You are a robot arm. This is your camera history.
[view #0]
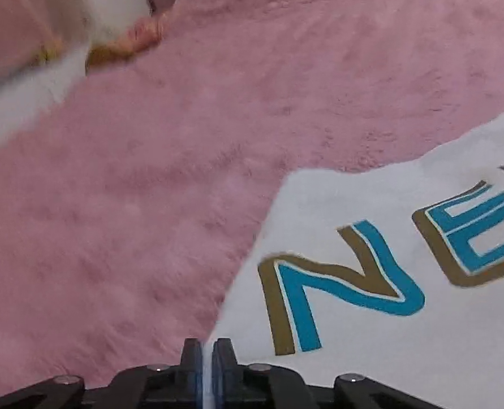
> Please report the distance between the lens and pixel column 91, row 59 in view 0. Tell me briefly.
Roughly 5.3 ft from the viewpoint.
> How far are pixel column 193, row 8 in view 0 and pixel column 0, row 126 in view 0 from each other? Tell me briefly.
Straight line: 2.9 ft.
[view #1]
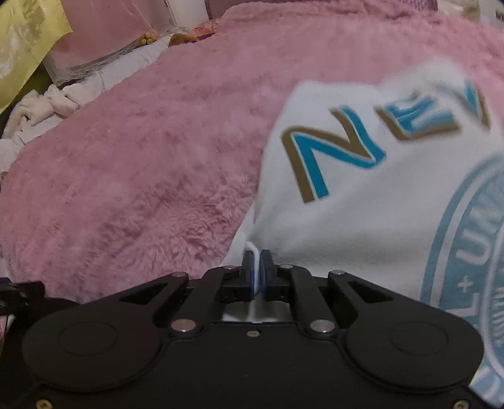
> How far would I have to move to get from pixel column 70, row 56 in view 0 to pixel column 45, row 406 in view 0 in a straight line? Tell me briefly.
I'd say 6.1 ft.
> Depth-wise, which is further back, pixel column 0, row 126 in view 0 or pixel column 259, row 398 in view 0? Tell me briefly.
Pixel column 0, row 126 in view 0 is deeper.
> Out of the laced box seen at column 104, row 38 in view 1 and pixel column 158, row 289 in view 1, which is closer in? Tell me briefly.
It looks like pixel column 158, row 289 in view 1 is nearer.
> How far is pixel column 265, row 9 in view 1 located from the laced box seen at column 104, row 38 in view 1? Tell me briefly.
Somewhere around 3.5 ft.
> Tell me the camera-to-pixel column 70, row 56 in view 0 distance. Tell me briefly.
Roughly 5.4 ft from the viewpoint.
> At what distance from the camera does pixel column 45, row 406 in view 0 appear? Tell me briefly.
Its depth is about 0.2 ft.
